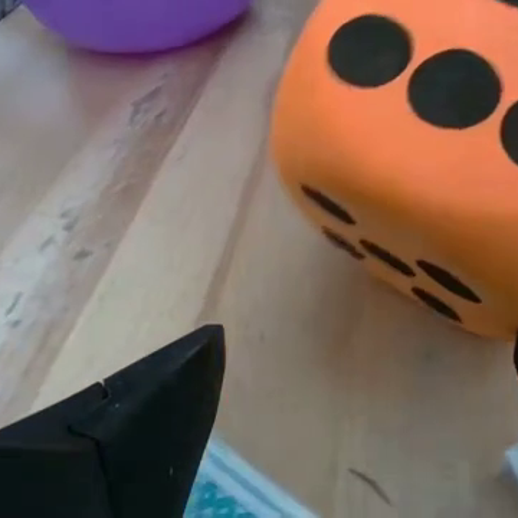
Input: My fingers need to get to the round purple bowl near x=105, y=26. Left or right, up or down, forward or back, by how much each? Measure in cm. No need to be exact.
Output: left 13 centimetres; up 9 centimetres; forward 19 centimetres
Input: My fingers need to get to the orange die near x=491, y=121. Left or right, up or down, forward or back, by how much each? Measure in cm. No need to be exact.
Output: right 2 centimetres; up 5 centimetres; back 2 centimetres
